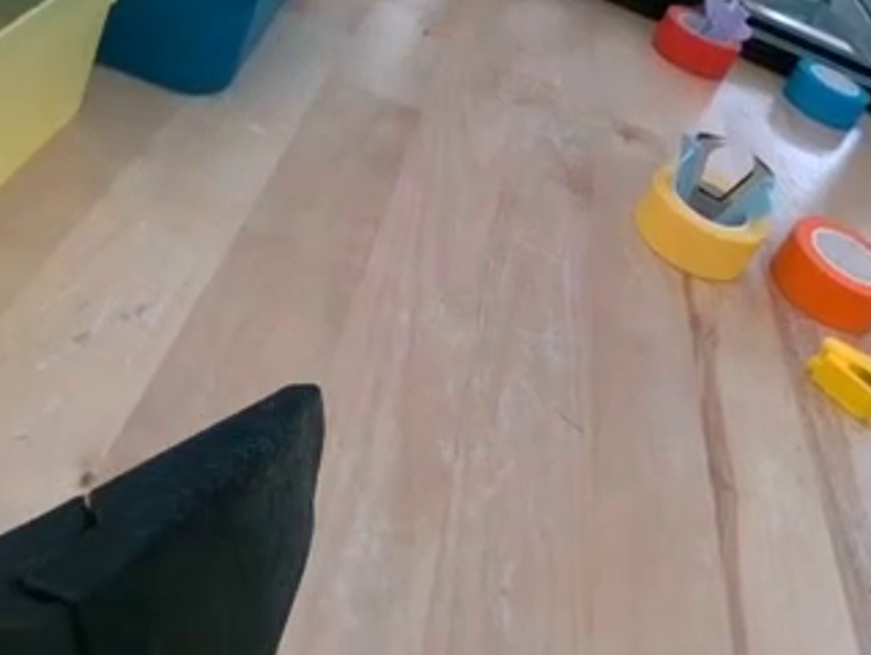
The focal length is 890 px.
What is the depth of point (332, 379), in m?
0.285
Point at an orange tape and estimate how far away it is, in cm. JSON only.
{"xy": [836, 278], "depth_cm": 42.6}
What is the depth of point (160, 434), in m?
0.245
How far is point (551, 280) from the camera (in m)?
0.375
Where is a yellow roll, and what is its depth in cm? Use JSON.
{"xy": [702, 248], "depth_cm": 41.4}
